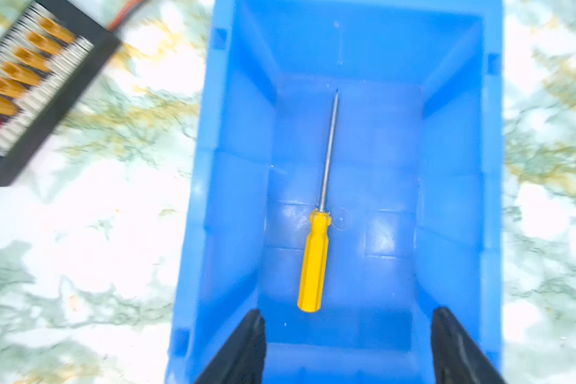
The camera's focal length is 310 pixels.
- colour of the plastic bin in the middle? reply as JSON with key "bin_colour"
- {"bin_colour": "blue"}
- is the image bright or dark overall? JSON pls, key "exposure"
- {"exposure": "bright"}
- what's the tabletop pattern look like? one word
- Marbled
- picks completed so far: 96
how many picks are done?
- 96 picks done
